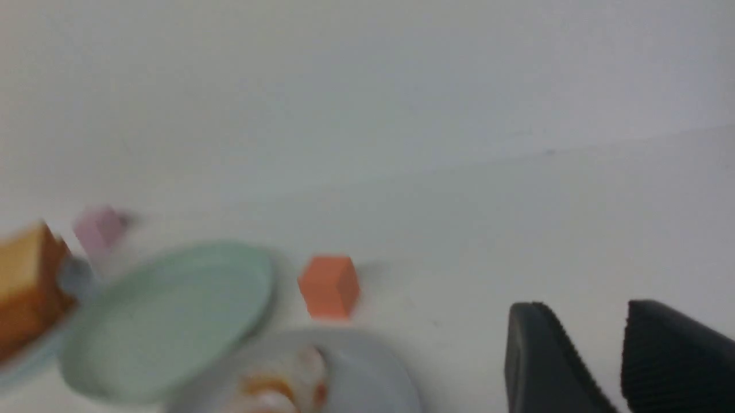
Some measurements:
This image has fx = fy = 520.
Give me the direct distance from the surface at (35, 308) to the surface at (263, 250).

20.0 cm

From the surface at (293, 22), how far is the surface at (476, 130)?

22.6 cm

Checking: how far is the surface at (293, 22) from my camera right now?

53.3 cm

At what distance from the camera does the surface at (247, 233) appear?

56.6 cm

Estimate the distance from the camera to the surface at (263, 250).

52.8 cm

